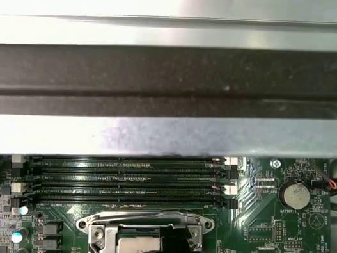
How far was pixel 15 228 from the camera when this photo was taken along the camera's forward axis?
178mm

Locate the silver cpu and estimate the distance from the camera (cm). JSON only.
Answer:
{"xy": [136, 245], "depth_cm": 17.6}

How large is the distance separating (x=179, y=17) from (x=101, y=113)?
0.21 m

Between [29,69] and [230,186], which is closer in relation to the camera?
[29,69]

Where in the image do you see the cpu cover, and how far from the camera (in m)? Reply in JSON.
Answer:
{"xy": [145, 225], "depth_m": 0.182}

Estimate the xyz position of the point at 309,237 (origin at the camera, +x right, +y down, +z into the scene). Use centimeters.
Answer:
(10.9, 8.5, 19.3)

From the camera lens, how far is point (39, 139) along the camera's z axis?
0.136ft

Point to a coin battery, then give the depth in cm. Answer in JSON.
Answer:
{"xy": [292, 194], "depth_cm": 18.9}

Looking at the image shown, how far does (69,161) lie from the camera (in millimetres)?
184

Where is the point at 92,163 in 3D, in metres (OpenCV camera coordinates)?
(-0.057, 0.028, 0.185)

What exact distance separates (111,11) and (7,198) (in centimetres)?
17.3

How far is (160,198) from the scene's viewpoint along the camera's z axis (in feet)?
0.61

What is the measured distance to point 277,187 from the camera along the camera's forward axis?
0.20 m

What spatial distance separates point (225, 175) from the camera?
0.18 metres

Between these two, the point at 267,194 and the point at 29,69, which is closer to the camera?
the point at 29,69

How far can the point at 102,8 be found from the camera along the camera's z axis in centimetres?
22.1

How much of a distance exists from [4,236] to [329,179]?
23.8 centimetres

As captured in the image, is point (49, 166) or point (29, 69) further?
point (49, 166)

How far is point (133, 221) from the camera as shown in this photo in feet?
0.60

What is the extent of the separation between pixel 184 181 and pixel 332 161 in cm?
13.2
